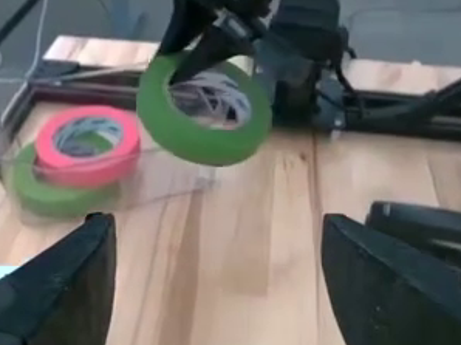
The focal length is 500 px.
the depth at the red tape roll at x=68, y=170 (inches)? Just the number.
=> 21.2
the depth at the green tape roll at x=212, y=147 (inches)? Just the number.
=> 15.9
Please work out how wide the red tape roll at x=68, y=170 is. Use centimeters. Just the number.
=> 11.7
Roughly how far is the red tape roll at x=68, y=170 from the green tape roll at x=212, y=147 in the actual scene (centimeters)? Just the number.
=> 20.0
